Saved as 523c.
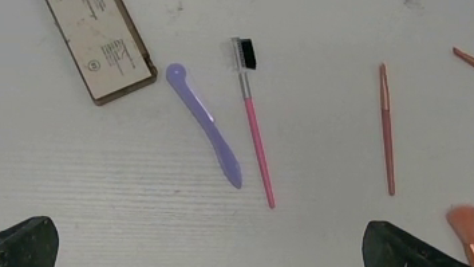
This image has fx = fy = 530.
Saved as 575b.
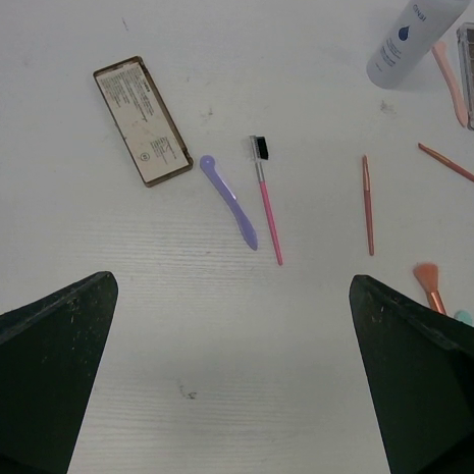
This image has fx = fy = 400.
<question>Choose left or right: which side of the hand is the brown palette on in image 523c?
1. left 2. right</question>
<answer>1</answer>
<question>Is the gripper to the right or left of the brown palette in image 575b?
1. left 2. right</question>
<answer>2</answer>
